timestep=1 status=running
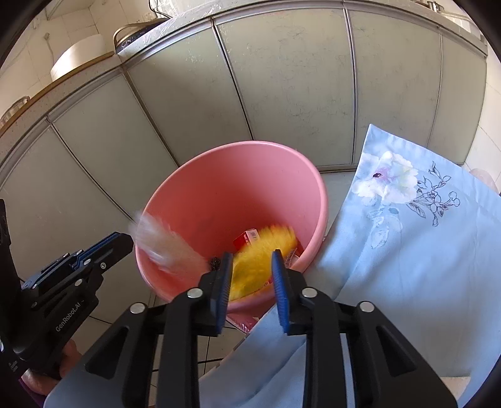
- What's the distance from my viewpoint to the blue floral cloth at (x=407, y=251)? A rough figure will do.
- The camera is 12 centimeters from the blue floral cloth at (x=407, y=251).
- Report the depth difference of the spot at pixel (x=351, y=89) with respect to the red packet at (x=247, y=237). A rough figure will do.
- Something like 18 centimeters.
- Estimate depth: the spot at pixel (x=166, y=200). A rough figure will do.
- The depth is 26 centimeters.
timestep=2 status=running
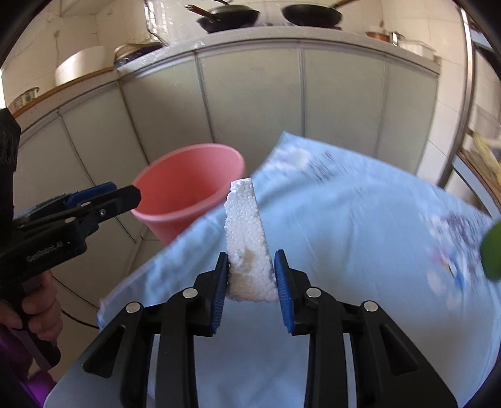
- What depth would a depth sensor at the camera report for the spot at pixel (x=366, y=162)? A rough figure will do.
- Close to 29 centimeters.
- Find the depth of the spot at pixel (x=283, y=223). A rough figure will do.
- 24 centimeters or so.
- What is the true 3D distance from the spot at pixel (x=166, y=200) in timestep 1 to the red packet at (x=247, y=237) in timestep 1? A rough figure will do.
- My estimate is 14 centimeters.
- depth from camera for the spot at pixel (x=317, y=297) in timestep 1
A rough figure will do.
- The camera is 7 centimeters from the spot at pixel (x=317, y=297) in timestep 1.
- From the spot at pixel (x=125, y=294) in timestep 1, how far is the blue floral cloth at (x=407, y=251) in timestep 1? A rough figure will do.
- Around 71 centimeters, point to point.
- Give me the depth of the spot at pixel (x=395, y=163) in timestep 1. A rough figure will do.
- Roughly 17 centimeters.
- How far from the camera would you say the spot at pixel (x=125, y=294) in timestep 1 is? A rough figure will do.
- Around 49 centimeters.
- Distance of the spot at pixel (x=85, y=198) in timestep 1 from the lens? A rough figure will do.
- 39 centimeters or so.
